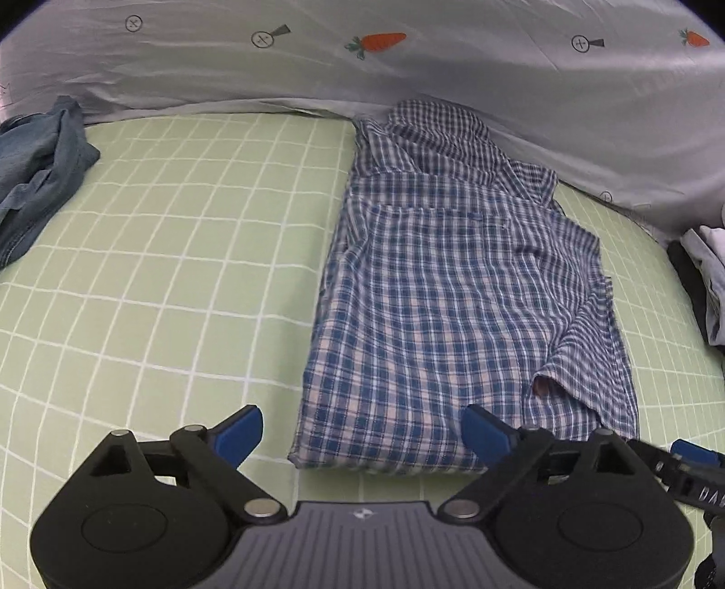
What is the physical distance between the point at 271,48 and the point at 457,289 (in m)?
0.372

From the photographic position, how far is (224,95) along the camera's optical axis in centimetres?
35.6

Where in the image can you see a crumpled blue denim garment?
(41, 168)

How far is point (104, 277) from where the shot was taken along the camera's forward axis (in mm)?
213

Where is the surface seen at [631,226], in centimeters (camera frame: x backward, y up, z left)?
(-47.6, 18.8, -50.5)

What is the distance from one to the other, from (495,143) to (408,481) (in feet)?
1.564

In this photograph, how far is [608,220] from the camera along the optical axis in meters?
0.449

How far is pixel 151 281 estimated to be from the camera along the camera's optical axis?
0.728ft

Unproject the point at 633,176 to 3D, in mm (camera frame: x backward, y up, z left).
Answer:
(-415, 264, -474)

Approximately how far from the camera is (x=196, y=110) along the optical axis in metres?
0.356

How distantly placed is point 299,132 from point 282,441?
0.353 meters

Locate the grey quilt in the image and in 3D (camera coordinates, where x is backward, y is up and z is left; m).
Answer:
(407,68), at (-0.344, 0.332, -0.055)

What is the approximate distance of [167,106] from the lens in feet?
1.150

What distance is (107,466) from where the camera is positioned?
67mm

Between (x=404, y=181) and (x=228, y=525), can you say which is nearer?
(x=228, y=525)

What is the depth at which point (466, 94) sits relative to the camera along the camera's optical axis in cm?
37.2

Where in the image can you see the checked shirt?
(452, 295)

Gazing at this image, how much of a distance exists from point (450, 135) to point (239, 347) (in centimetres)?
36.9

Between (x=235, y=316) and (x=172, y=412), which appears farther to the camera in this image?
(x=235, y=316)

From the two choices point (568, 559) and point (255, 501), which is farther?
point (255, 501)

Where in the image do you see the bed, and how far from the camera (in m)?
(159, 272), 0.227 m
